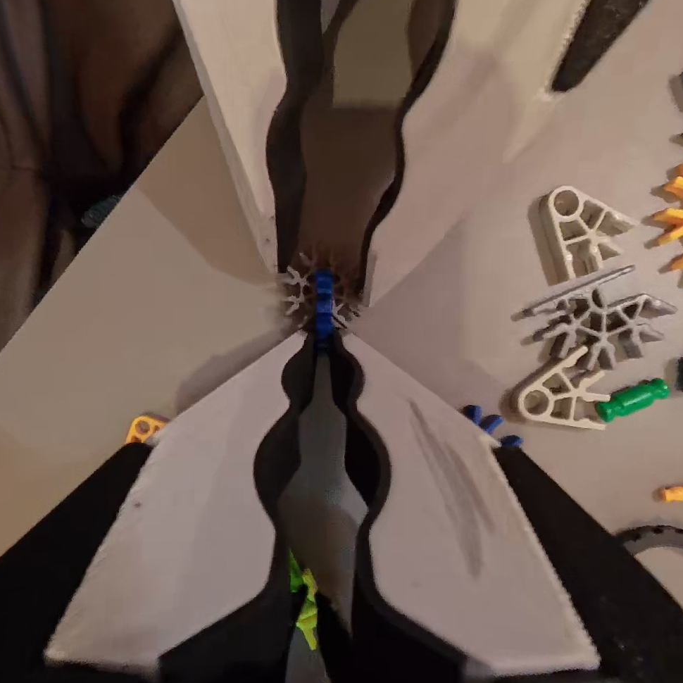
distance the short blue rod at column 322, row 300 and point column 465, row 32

Approx. 68mm

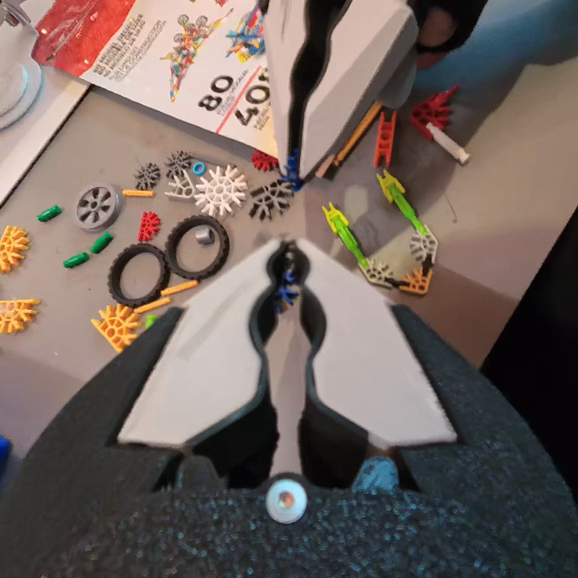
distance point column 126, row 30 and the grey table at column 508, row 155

Approx. 324mm

